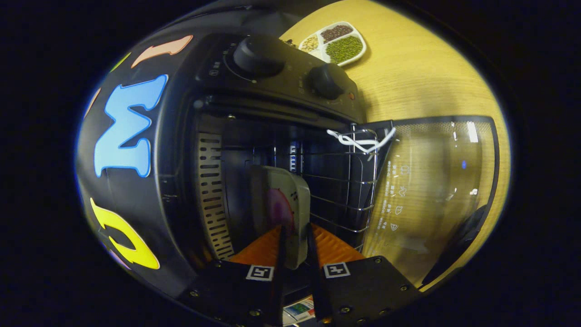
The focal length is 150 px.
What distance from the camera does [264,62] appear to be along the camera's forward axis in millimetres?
68

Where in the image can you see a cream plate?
(286,190)

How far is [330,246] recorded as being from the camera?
0.089 meters

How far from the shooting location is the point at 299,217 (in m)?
0.130

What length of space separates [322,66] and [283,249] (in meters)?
0.168

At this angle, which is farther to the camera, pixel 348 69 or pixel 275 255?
pixel 348 69

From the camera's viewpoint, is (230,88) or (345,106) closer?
(230,88)

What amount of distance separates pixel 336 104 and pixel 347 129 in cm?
3.3

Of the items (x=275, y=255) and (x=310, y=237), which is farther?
(x=310, y=237)

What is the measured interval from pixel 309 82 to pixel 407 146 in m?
0.121

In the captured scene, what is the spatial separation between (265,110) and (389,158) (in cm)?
13.8

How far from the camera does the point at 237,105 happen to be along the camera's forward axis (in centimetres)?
7.6

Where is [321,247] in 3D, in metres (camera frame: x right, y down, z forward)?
(0.022, 0.066, 0.090)

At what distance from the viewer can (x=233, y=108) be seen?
0.077 metres

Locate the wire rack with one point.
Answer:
(340,181)

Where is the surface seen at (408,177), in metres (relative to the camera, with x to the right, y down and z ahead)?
(0.124, 0.012, 0.116)

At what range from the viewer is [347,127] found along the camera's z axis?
5.34 inches

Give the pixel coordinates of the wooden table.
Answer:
[422,76]

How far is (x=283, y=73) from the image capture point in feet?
0.274

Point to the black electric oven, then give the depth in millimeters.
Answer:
(281,76), 83 millimeters

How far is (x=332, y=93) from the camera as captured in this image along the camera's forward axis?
0.339 feet
